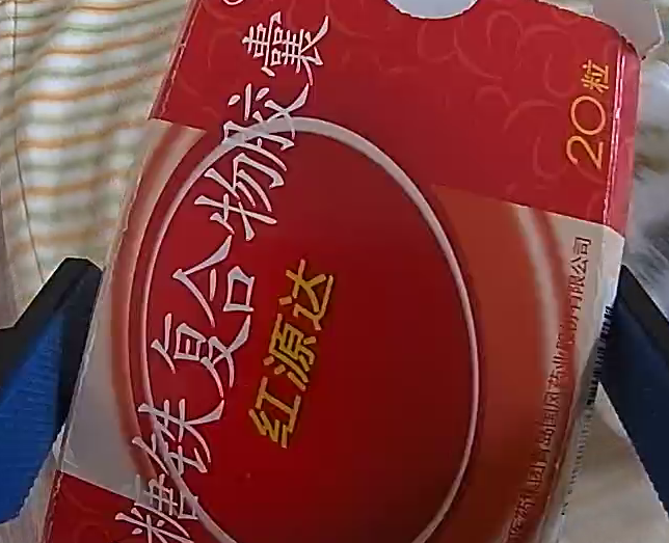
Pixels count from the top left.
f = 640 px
camera to point [579, 148] distance pls
(in centimetres) Tell me briefly.
Roughly 9.6 centimeters.
How far off is point [415, 429] from whoever took this picture? (in centimetres) Tell me briefly.
The camera is 9.3 centimeters from point [415, 429].
From the camera, how far is point [343, 8]? (in centimetres) Tell me briefly.
Roughly 9.6 centimeters.
Please estimate how far point [343, 8] lies from point [489, 284]. (in centimetres) Tell me briefly.
I'd say 4.9 centimeters.
How far is point [450, 307] from me, looking through this camera? (in centimetres) Tell me briefly.
Estimated at 9.4 centimeters.
